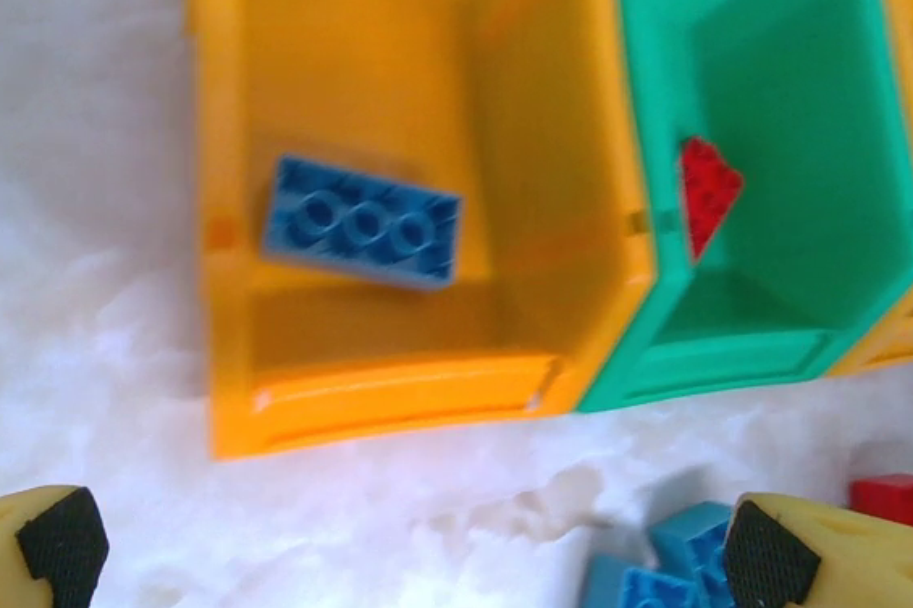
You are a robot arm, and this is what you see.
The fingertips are 0.130 m off the tabletop.
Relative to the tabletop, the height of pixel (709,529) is 0.022 m.
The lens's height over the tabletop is 0.221 m.
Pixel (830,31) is 0.060 m above the tabletop.
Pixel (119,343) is 0.000 m above the tabletop.
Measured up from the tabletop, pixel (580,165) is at 0.064 m.
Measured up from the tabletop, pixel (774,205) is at 0.025 m.
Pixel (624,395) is 0.038 m above the tabletop.
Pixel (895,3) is 0.080 m above the tabletop.
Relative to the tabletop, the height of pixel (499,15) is 0.025 m.
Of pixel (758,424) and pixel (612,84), pixel (758,424) is lower.
